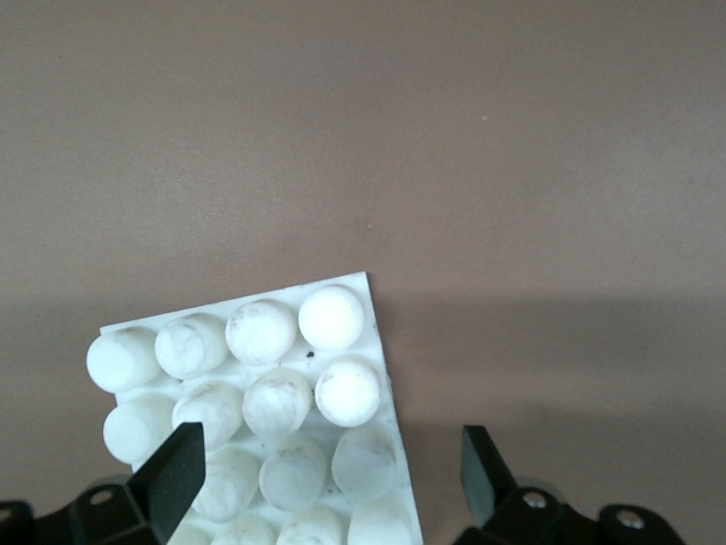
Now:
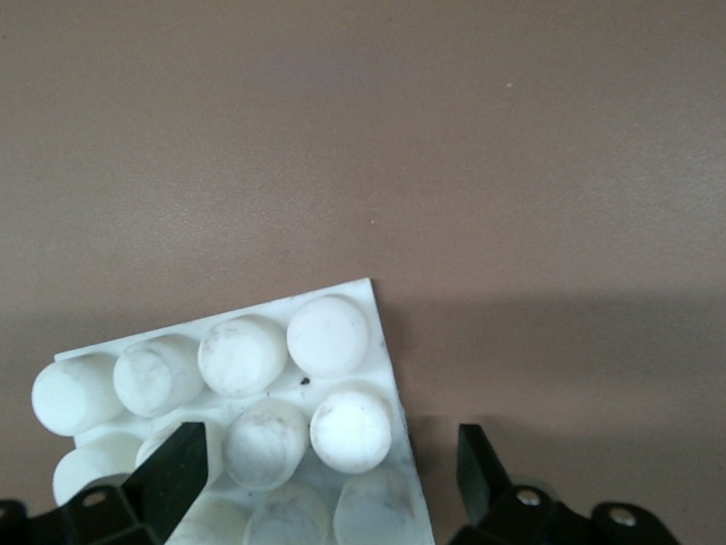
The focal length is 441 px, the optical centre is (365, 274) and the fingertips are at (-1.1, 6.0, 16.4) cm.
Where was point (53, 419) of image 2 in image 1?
[106, 379]
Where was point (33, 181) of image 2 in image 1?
[81, 179]
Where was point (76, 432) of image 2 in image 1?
[124, 389]
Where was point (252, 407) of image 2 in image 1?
[267, 373]
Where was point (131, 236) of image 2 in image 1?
[166, 230]
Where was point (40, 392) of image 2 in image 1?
[94, 357]
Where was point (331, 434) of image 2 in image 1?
[332, 395]
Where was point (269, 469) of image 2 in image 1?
[281, 422]
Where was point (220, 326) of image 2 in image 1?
[245, 307]
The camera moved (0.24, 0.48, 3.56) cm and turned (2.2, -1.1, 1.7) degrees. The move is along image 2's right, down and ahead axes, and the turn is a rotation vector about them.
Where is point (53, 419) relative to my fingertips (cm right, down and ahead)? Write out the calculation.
Same point in image 1: (106, 379)
Lens distortion: small
With the camera's turn undone = (106, 379) rotated by (-2.2, 1.1, -1.7) degrees = (118, 403)
Parallax in x = 118 - 53 = 65 px
Pixels from centre = 118 - 365 = -247 px
Depth = (focal length × move right - pixels from centre × move ahead) / parallax = (441 × 0.24 - (-247) × 3.56) / 65 = (105.84 - (-879.32)) / 65 = 985.16 / 65 = 15.2 cm
Right of the camera ≈ -10.9 cm
Down from the camera ≈ 5.1 cm
From the fingertips = (right, down, depth) - fingertips = (-10.9, 5.1, 15.2) - (-1.1, 6.0, 16.4) = (-9.8, -0.9, -1.2) cm
Between the fingers? no
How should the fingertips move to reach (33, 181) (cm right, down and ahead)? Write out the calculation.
Same point in image 1: (81, 179)
Lens distortion: small
With the camera's turn undone = (81, 179) rotated by (-2.2, 1.1, -1.7) degrees = (92, 206)
Parallax in x = 92 - 33 = 59 px
Pixels from centre = 92 - 365 = -273 px
Depth = (focal length × move right - pixels from centre × move ahead) / parallax = (441 × 0.24 - (-273) × 3.56) / 59 = (105.84 - (-971.88)) / 59 = 1077.72 / 59 = 18.3 cm
Right of the camera ≈ -14.0 cm
Down from the camera ≈ -3.9 cm
From the fingertips = (right, down, depth) - fingertips = (-14.0, -3.9, 18.3) - (-1.1, 6.0, 16.4) = (-12.9, -9.9, 1.9) cm
Between the fingers? no
